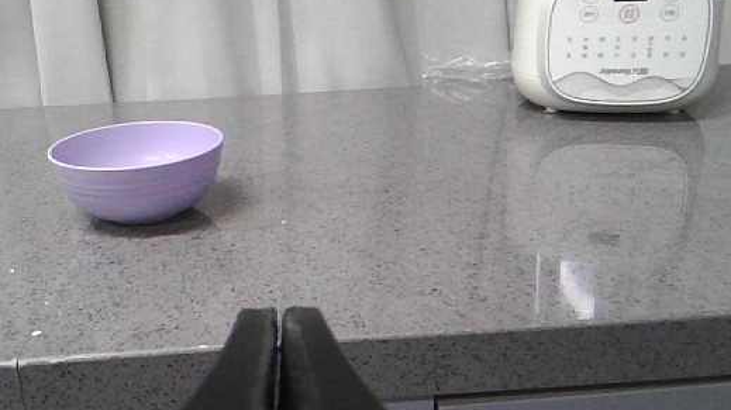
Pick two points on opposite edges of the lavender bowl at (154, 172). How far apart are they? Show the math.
Physical span ≈ 11.4 cm
Opposite edges: (57, 172), (216, 172)
Span in the image = 216 − 57 = 159 px
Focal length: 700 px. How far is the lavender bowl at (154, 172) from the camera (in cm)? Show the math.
Distance = focal length × physical span ÷ span in the image = 700 × 11.4 ÷ 159 = 50.2 cm
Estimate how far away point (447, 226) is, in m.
0.508
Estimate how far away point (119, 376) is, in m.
0.371
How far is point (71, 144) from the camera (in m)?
0.566
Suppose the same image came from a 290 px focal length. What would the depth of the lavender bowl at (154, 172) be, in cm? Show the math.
Distance = focal length × physical span ÷ span in the image = 290 × 11.4 ÷ 159 = 20.8 cm
